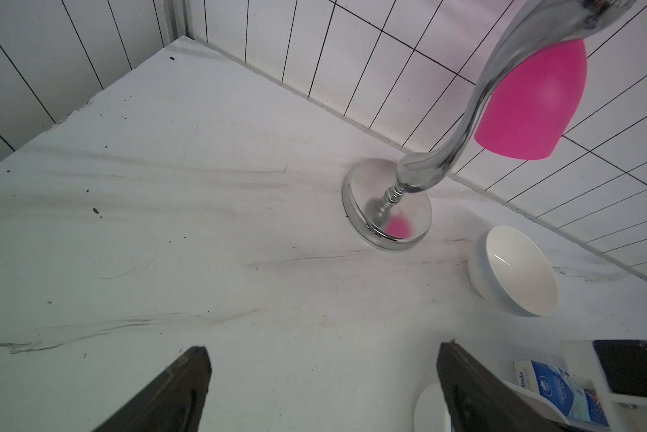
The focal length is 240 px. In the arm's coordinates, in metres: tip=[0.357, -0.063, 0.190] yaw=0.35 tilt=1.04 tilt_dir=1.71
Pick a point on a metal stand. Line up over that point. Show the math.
Metal stand: pixel (388, 209)
Spot straight below the gripper: (254, 361)
Gap right in the picture ≈ 0.167 m
Gap up in the picture ≈ 0.182 m
Picture right, in the arm's axes = (cos(yaw), sin(yaw)) = (cos(0.35), sin(0.35)) = (0.939, 0.343)
Picture up, in the arm's axes = (-sin(yaw), cos(yaw)) = (-0.343, 0.939)
Move = gap right * picture right + gap up * picture up = 0.167 * (0.939, 0.343) + 0.182 * (-0.343, 0.939) = (0.094, 0.228) m
New position = tip + move = (0.357, -0.063) + (0.094, 0.228) = (0.451, 0.165) m
Distance to move = sqrt(0.094^2 + 0.228^2) = 0.247 m
Lined up to begin with (within 0.02 m)? 0.247 >= 0.02, so no
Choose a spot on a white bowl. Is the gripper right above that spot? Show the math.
White bowl: pixel (516, 276)
Spot straight below the gripper: (254, 361)
Gap right in the picture ≈ 0.379 m
Gap up in the picture ≈ 0.107 m
Picture right, in the arm's axes = (cos(yaw), sin(yaw)) = (cos(0.35), sin(0.35)) = (0.939, 0.343)
Picture up, in the arm's axes = (-sin(yaw), cos(yaw)) = (-0.343, 0.939)
Move = gap right * picture right + gap up * picture up = 0.379 * (0.939, 0.343) + 0.107 * (-0.343, 0.939) = (0.319, 0.230) m
New position = tip + move = (0.357, -0.063) + (0.319, 0.230) = (0.676, 0.167) m
Distance to move = sqrt(0.319^2 + 0.230^2) = 0.393 m
Lined up (within 0.02 m)? 0.393 >= 0.02, so no
